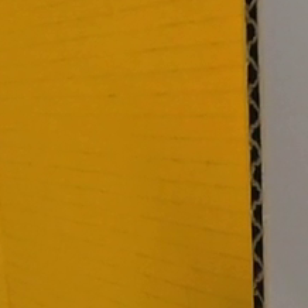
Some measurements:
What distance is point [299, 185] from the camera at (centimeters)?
about 23.2 cm
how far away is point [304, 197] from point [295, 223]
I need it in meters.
about 0.012 m
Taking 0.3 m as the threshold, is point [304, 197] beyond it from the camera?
no
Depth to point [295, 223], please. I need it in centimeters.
about 22.9 cm
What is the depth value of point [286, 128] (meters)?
about 0.238 m
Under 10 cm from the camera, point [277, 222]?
no
